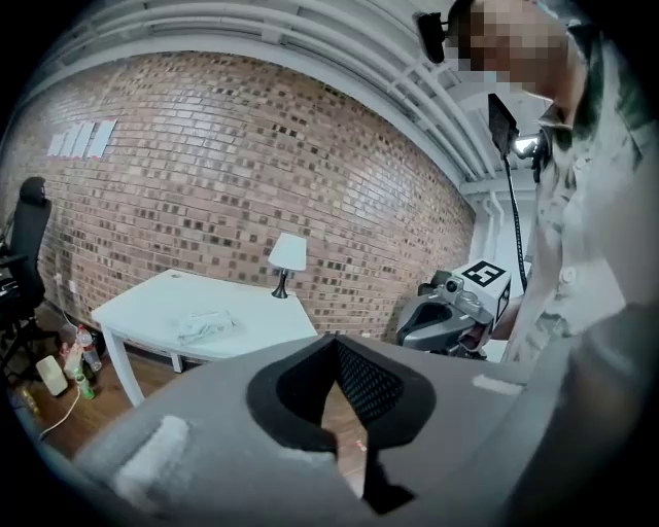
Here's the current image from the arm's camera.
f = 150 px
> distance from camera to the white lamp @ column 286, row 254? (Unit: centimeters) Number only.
77
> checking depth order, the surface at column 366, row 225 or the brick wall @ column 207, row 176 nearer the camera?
brick wall @ column 207, row 176
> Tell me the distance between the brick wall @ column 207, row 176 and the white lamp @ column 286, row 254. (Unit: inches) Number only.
26
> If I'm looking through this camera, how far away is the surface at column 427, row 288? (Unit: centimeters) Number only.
121
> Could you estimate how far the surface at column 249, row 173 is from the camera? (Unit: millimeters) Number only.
767
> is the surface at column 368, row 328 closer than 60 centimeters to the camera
No.
